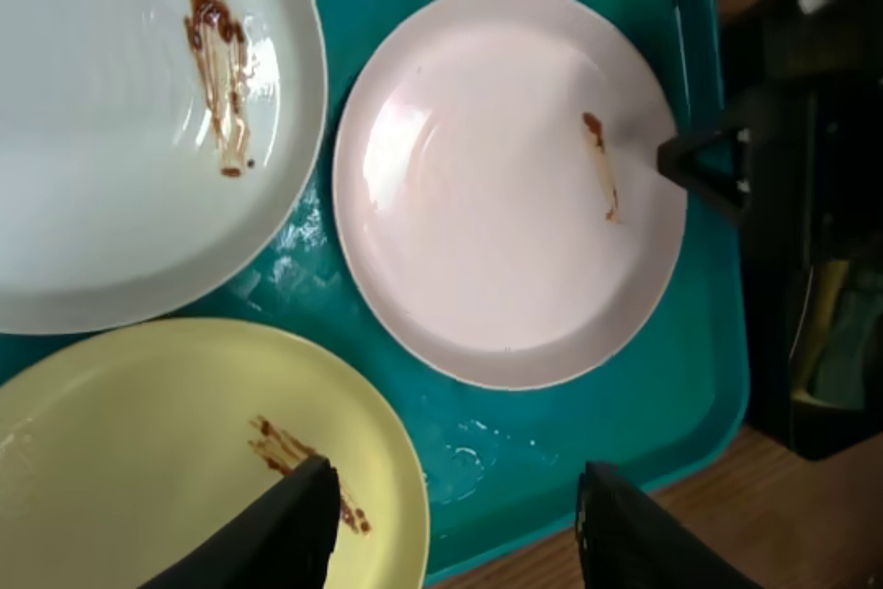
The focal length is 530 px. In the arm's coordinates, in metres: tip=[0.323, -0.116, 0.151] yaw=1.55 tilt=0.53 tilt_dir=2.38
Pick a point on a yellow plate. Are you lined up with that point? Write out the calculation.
Yellow plate: pixel (98, 467)
Spot straight below the gripper: (336, 352)
Offset right in the image ≈ -0.090 m
Offset up in the image ≈ -0.041 m
Image right, in the arm's axes = (cos(yaw), sin(yaw)) = (cos(1.55), sin(1.55)) = (0.021, 1.000)
Image up, in the arm's axes = (-sin(yaw), cos(yaw)) = (-1.000, 0.021)
Move = offset right · image right + offset up · image up = -0.090 · (0.021, 1.000) + (-0.041) · (-1.000, 0.021) = (0.039, -0.091) m
Target = tip + move = (0.323, -0.116) + (0.039, -0.091) = (0.362, -0.207) m
Length of the move = √(0.039² + (-0.091)²) = 0.099 m
Lined up (within 0.02 m)? 0.099 ≥ 0.02, so no
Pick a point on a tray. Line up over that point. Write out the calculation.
Tray: pixel (646, 416)
Spot straight below the gripper: (336, 352)
Offset right in the image ≈ 0.181 m
Offset up in the image ≈ -0.052 m
Image right, in the arm's axes = (cos(yaw), sin(yaw)) = (cos(1.55), sin(1.55)) = (0.021, 1.000)
Image up, in the arm's axes = (-sin(yaw), cos(yaw)) = (-1.000, 0.021)
Move = offset right · image right + offset up · image up = 0.181 · (0.021, 1.000) + (-0.052) · (-1.000, 0.021) = (0.056, 0.180) m
Target = tip + move = (0.323, -0.116) + (0.056, 0.180) = (0.379, 0.064) m
Length of the move = √(0.056² + 0.180²) = 0.189 m
Lined up to begin with (within 0.02 m)? 0.189 ≥ 0.02, so no
